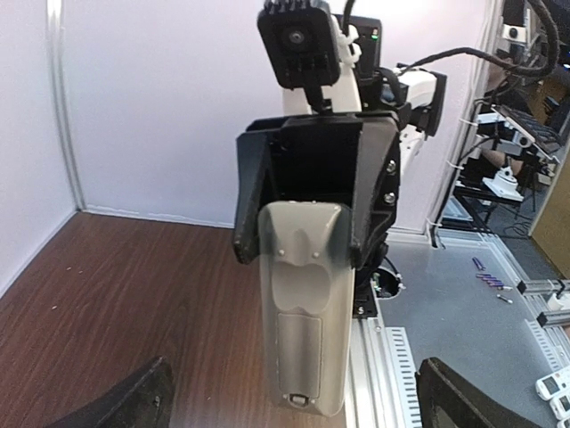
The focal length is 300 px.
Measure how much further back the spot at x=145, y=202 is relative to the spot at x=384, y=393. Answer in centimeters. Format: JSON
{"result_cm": 34.6}
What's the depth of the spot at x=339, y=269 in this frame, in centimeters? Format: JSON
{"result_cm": 14.0}
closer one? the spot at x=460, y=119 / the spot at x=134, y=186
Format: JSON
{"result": "spot at x=460, y=119"}
